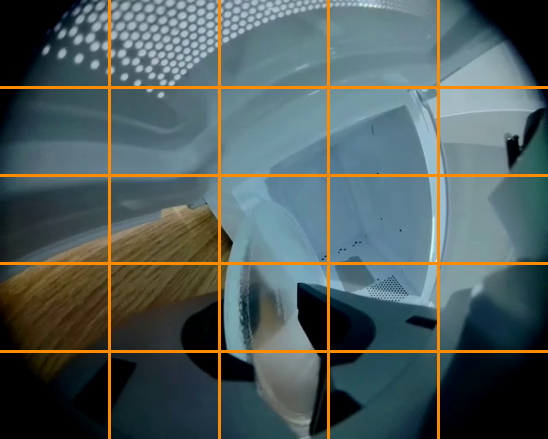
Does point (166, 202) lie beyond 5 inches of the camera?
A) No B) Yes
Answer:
A
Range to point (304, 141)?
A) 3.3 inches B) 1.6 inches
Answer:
A
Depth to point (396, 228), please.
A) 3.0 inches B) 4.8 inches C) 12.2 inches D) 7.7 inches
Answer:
D
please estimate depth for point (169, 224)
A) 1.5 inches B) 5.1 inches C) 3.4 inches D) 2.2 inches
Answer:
C
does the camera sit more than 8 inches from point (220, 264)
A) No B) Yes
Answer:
A
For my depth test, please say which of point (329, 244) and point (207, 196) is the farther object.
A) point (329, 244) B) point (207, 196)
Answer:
A
